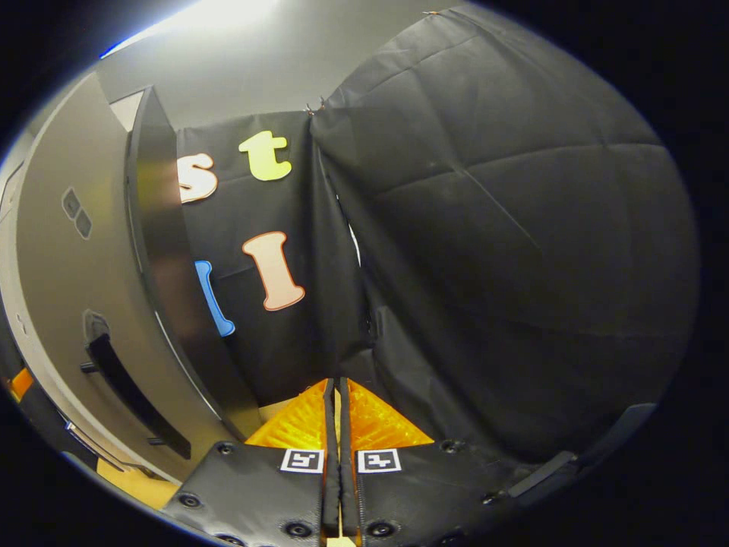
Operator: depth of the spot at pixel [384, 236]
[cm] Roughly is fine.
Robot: Roughly 79 centimetres
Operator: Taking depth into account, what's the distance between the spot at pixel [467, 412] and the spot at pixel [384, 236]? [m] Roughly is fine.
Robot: Roughly 0.74 metres
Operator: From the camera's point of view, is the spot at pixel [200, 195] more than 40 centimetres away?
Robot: Yes
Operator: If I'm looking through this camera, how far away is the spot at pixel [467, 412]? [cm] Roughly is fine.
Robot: Roughly 65 centimetres
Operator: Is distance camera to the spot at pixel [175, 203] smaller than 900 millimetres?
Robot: Yes
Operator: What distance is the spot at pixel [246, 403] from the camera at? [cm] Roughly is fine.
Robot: Roughly 53 centimetres
